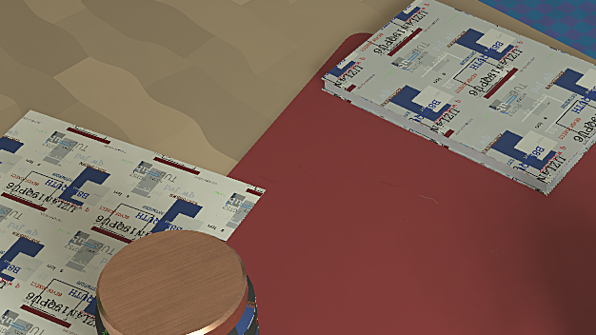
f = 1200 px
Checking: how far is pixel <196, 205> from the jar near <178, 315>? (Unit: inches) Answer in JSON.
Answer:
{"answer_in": 8.8}
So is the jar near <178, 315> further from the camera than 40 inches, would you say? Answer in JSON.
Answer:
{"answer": false}
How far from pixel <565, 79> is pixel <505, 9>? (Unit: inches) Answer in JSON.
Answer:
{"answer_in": 46.6}
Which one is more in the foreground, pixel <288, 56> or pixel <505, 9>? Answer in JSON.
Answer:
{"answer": "pixel <288, 56>"}
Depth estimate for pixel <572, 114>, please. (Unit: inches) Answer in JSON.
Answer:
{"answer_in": 34.8}
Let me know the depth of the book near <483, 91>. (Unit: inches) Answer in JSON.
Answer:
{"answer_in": 35.8}
